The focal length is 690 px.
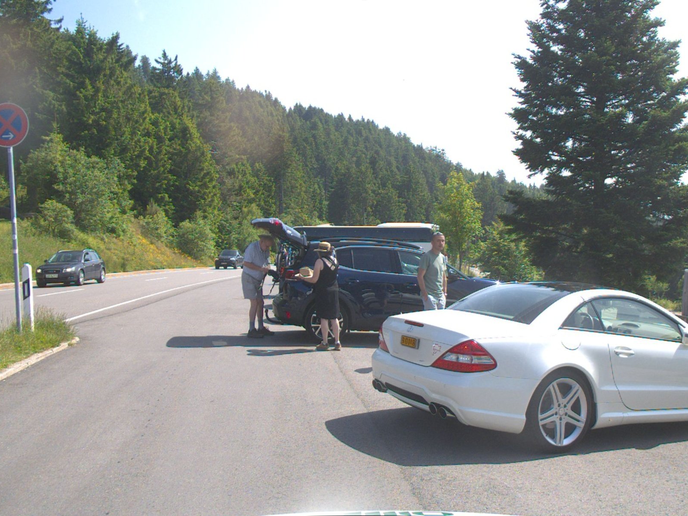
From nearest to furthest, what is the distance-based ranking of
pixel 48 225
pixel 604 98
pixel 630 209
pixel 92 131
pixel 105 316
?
pixel 105 316 < pixel 630 209 < pixel 604 98 < pixel 48 225 < pixel 92 131

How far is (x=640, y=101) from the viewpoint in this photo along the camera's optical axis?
21154 mm

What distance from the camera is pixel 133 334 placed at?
1189cm

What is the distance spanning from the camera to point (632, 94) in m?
20.1

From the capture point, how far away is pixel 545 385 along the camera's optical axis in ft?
18.1

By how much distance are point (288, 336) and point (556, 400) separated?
7002mm

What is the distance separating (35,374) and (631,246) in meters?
15.0

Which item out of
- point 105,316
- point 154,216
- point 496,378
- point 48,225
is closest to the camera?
point 496,378

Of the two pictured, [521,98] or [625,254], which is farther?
[521,98]

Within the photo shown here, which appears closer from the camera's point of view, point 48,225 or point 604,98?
point 604,98

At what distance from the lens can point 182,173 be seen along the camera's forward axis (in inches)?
3142

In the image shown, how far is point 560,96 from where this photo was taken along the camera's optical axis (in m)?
19.8

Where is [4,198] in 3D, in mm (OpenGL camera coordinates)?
(-34540, 5798, -71555)

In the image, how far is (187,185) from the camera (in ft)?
261

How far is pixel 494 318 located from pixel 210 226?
70818 millimetres

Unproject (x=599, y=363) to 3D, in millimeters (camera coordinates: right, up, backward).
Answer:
(2102, -824, -5665)

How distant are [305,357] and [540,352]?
4.83 meters

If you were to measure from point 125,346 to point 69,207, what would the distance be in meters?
44.0

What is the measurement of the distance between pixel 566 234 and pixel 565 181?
125 inches

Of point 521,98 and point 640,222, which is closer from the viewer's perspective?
point 640,222

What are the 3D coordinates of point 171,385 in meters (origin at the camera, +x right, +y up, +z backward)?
(-1.95, -1.37, -7.90)

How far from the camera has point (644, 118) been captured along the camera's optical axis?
1925cm

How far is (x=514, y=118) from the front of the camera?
22.1 m
